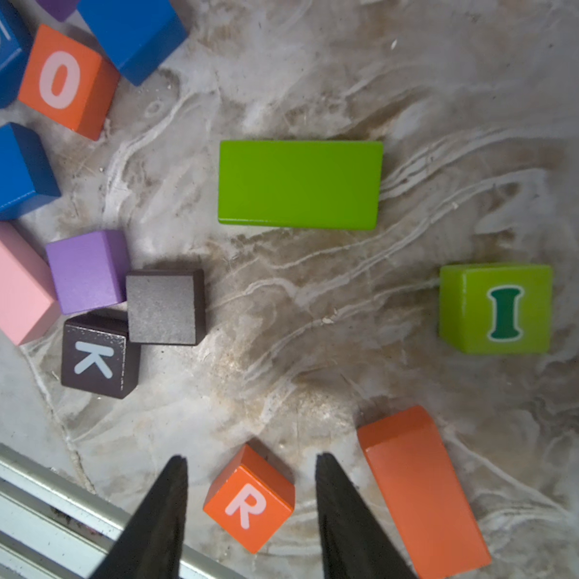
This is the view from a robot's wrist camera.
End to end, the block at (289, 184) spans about six centimetres.
